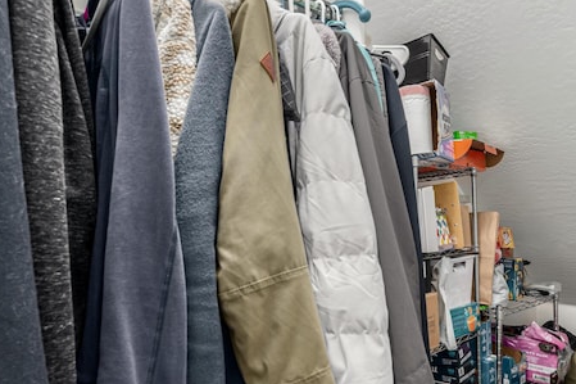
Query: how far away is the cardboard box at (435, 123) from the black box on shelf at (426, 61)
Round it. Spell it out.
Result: twenty-two centimetres
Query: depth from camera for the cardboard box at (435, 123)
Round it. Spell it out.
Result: one hundred twenty-six centimetres
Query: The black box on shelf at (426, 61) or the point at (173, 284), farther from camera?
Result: the black box on shelf at (426, 61)
